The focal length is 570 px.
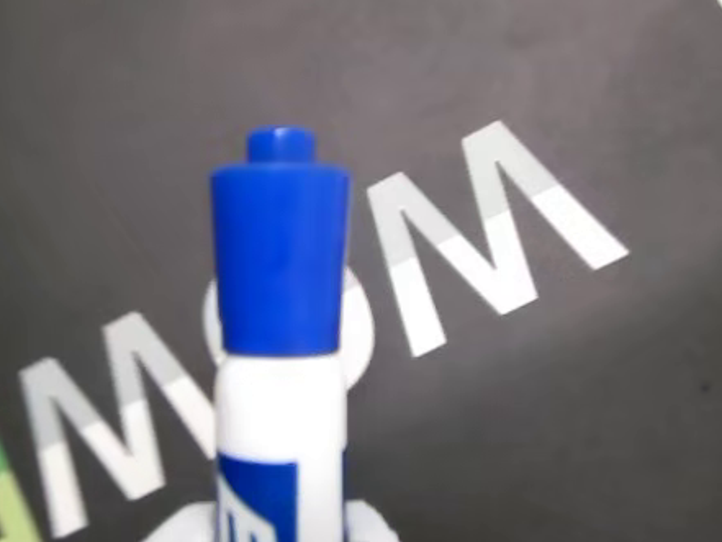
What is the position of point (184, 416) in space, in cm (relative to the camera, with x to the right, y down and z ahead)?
(-4.2, 3.5, 13.1)

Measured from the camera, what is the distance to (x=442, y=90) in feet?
0.435

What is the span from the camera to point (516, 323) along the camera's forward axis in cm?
13.0

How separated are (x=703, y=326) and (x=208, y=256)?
109mm

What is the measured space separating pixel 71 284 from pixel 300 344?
0.083 metres

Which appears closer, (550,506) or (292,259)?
(292,259)

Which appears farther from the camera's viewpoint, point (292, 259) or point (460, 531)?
point (460, 531)

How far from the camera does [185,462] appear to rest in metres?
0.131

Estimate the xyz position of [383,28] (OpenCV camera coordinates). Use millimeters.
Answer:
(5, -57, 134)

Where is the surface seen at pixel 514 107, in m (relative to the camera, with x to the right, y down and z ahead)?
(0.034, -0.037, 0.132)

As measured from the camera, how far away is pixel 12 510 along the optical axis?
0.433 feet

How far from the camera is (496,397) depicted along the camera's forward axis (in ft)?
0.425

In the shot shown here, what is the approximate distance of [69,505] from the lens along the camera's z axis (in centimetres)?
13.2

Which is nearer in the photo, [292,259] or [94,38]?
[292,259]

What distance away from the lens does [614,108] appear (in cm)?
13.2

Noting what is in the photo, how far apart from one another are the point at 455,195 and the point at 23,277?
0.106 m

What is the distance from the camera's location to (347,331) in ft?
0.429

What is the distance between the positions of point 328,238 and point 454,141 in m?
0.065

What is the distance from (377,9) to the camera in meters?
0.134

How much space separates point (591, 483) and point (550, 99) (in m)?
0.084

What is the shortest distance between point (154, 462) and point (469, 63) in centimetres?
11.8
